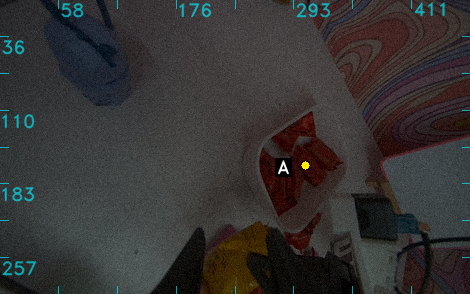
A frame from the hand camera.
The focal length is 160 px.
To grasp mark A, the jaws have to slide right.
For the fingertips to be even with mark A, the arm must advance 8.9 in.
